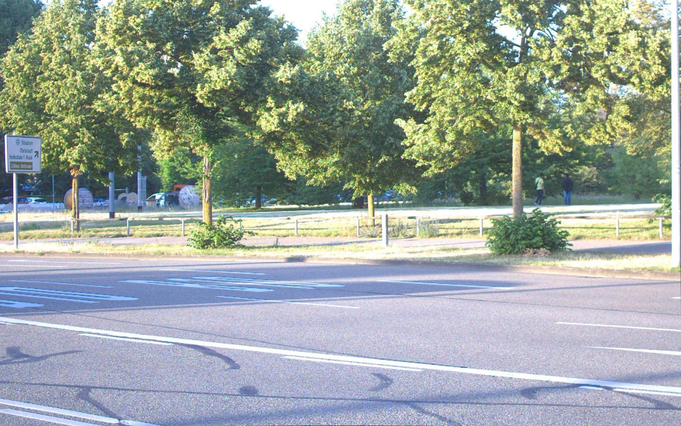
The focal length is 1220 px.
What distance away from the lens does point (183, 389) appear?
9534mm

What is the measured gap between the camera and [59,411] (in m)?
8.43

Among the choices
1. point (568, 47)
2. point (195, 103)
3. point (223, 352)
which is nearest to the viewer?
point (223, 352)

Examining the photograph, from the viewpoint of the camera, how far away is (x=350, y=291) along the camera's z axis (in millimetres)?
19646

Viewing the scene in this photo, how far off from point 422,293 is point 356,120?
1568 centimetres

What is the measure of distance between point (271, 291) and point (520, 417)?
11624 mm

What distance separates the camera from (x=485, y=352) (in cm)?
1190

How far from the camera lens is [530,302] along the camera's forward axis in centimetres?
1774

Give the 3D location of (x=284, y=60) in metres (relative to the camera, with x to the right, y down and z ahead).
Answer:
(-1.53, -4.18, 34.40)

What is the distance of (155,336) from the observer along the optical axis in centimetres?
1305

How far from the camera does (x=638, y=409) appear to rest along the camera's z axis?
346 inches

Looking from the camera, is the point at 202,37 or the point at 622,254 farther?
the point at 202,37

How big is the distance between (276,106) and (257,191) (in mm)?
46624

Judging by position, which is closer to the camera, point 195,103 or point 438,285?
point 438,285

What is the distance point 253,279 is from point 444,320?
26.2ft

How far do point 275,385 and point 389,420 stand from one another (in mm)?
1815

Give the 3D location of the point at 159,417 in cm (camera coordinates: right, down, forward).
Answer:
(-121, 140, 825)

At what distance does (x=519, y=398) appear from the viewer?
9.29 m

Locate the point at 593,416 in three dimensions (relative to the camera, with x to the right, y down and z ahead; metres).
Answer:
(1.77, 1.43, 8.41)

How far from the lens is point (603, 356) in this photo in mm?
11632

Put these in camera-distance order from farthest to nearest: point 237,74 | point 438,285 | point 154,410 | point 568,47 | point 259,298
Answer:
point 237,74
point 568,47
point 438,285
point 259,298
point 154,410

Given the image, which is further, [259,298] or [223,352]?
[259,298]

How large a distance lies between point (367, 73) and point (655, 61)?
15141 mm
